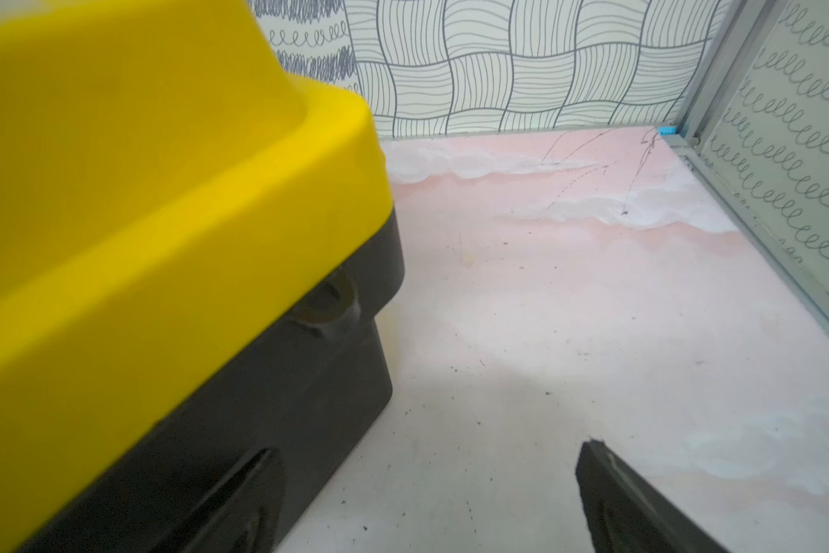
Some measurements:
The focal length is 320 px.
the toolbox at 173,198 sideways correction (cm; use signs: + is right)	-4.4
Cam-frame end effector up/down to face the toolbox at 173,198	up
